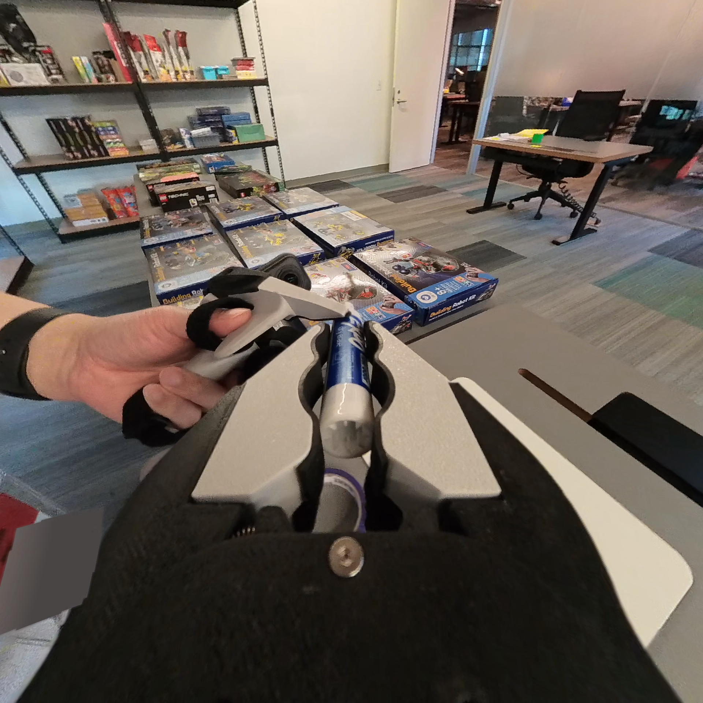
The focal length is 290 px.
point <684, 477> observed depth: 372 mm
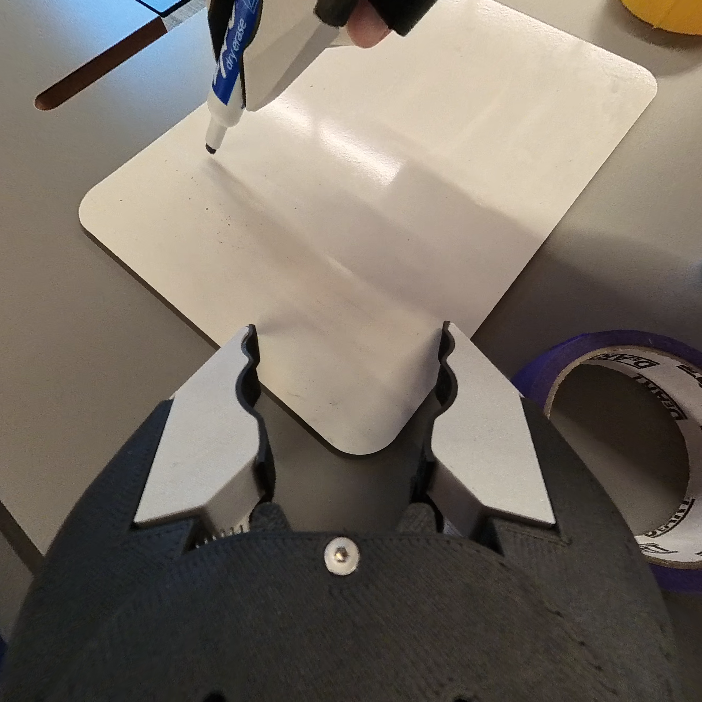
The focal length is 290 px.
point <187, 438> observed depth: 76 mm
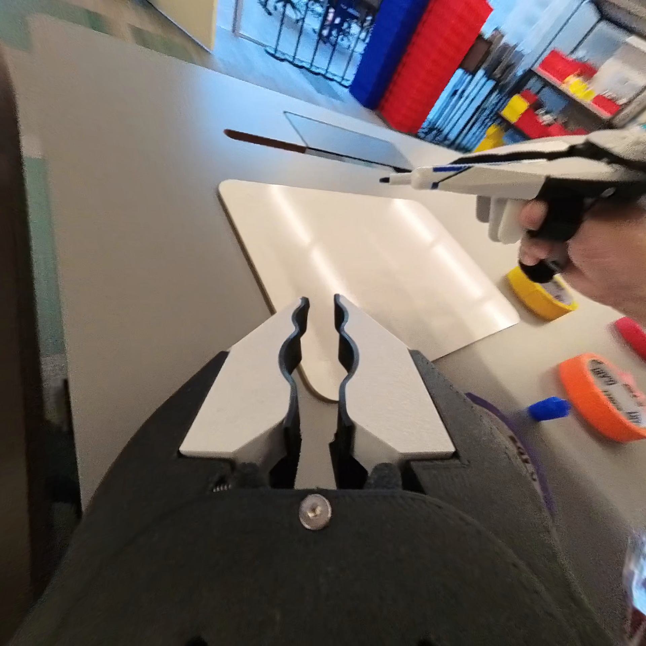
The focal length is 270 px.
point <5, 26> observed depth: 1463 mm
